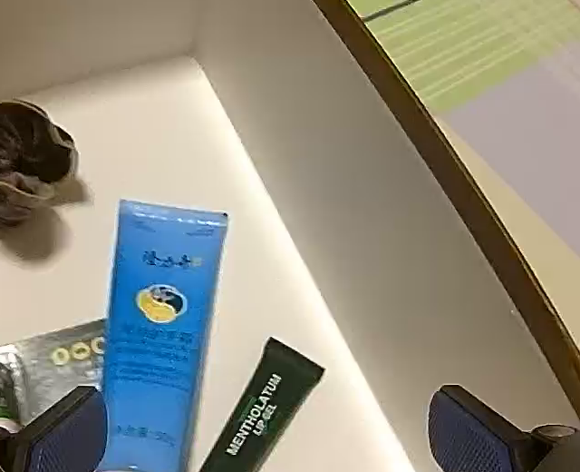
### From this vantage point, how far off is the silver packet at <55, 356> (m)?
about 0.23 m

### From this vantage point, how far off is point <68, 299> (m)?
about 0.25 m

### From this vantage point, how far off is the blue tube at <155, 333> (m)?
about 0.23 m

### From this vantage point, how far off is point <320, 424> (m)?
about 0.24 m

### From this vantage point, how far off is point <303, 6> (m)?
about 0.20 m

